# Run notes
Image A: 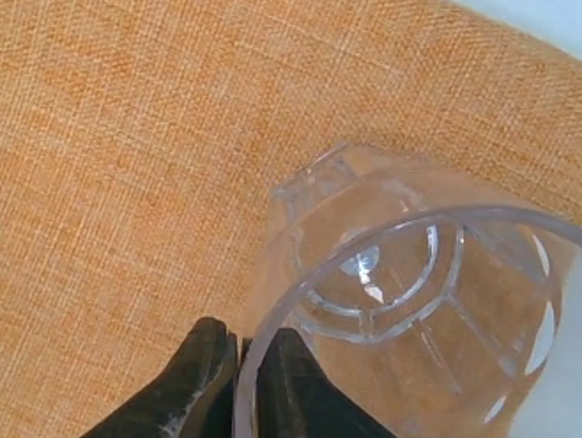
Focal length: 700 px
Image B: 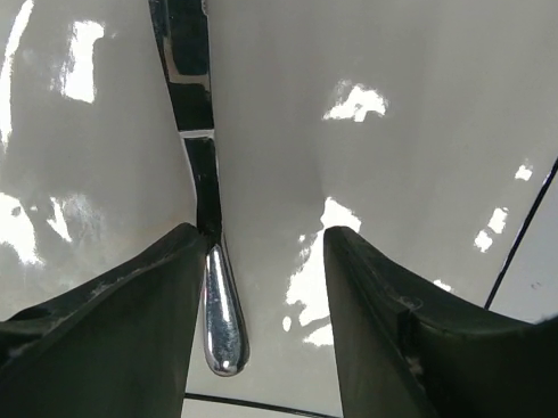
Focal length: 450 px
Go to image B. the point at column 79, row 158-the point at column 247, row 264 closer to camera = point at column 79, row 158
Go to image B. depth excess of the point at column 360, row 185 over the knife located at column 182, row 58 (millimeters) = 37
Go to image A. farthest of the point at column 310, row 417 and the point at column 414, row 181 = point at column 414, row 181
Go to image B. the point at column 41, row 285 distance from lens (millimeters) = 166
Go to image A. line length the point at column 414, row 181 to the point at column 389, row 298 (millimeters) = 39
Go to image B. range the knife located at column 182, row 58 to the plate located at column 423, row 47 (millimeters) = 83
